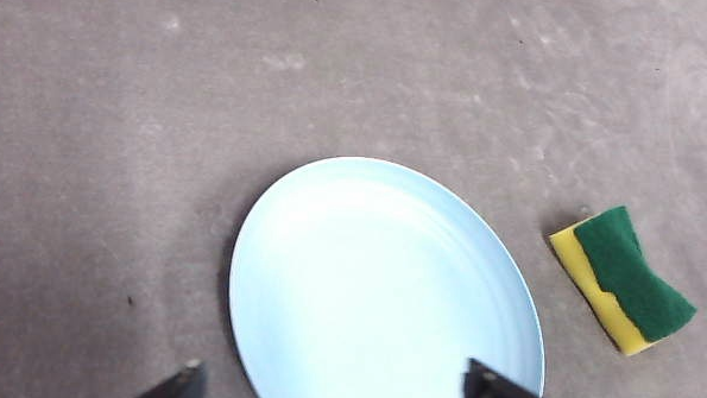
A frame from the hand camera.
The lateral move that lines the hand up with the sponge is 21.6 centimetres to the right.
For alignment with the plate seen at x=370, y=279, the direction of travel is right.
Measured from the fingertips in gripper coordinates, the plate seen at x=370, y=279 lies 2.1 centimetres to the right, 5.1 centimetres down and 19.5 centimetres forward.
